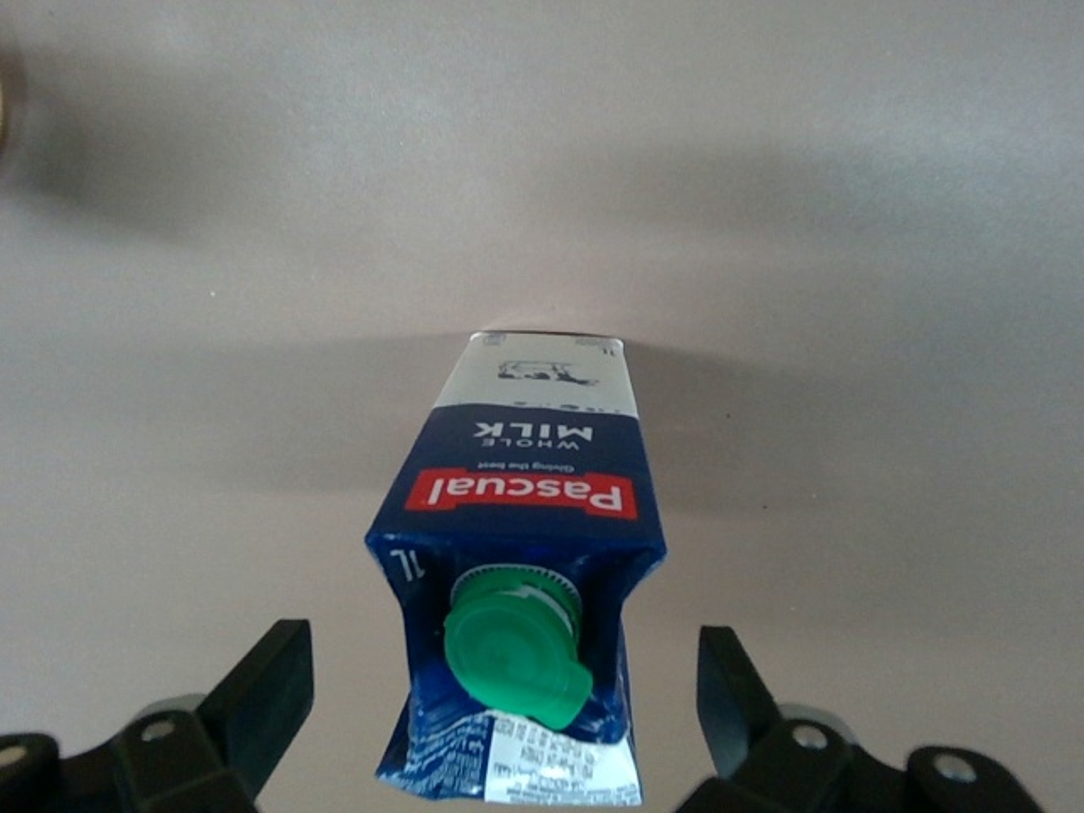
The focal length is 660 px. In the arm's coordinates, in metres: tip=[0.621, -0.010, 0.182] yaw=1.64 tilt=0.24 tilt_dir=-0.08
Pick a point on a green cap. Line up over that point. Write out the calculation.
Green cap: at (517, 641)
Where the gripper would land: (506, 662)
Gap right in the image ≈ 0.006 m
Gap up in the image ≈ 0.025 m
Image right, in the arm's axes = (cos(yaw), sin(yaw)) = (cos(1.64), sin(1.64)) = (-0.069, 0.998)
Image up, in the arm's axes = (-sin(yaw), cos(yaw)) = (-0.998, -0.069)
Move = gap right × image right + gap up × image up = 0.006 × (-0.069, 0.998) + 0.025 × (-0.998, -0.069) = (-0.025, 0.004) m
New position = tip + move = (0.621, -0.010) + (-0.025, 0.004) = (0.596, -0.006) m
Length of the move = √((-0.025)² + 0.004²) = 0.025 m
Lined up already (within 0.02 m)? 0.025 ≥ 0.02, so no
